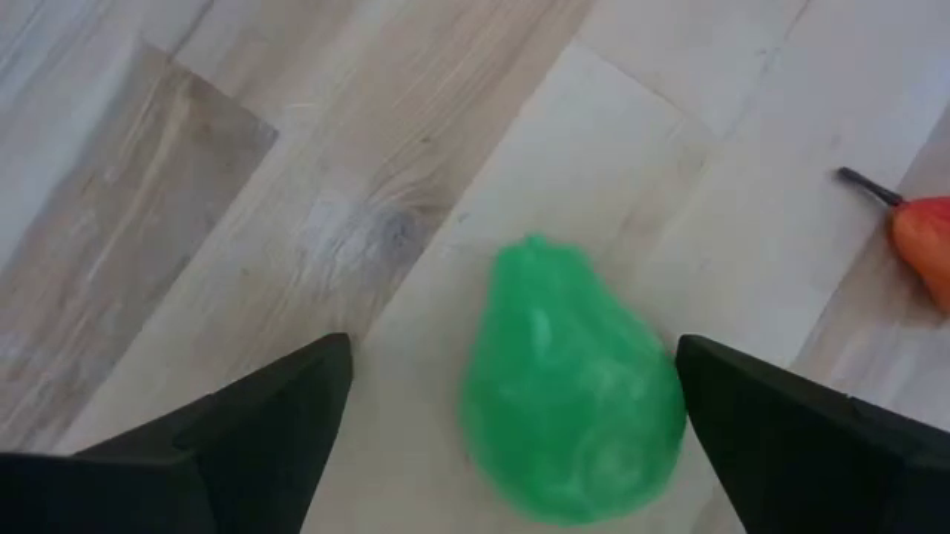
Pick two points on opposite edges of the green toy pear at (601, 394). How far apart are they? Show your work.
True span ≈ 4.7 cm
Edges: (469, 359), (685, 417)
Apparent span = √((685 - 469)² + (417 - 359)²) = 224 px
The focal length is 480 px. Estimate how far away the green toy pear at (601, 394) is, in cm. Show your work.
Depth = focal length × true span / apparent span = 480 × 4.7 / 224 = 10.1 cm
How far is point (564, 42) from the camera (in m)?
0.12
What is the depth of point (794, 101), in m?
0.12
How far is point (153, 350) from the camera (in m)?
0.11
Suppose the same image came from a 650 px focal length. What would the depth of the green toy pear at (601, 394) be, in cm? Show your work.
Depth = focal length × true span / apparent span = 650 × 4.7 / 224 = 13.6 cm
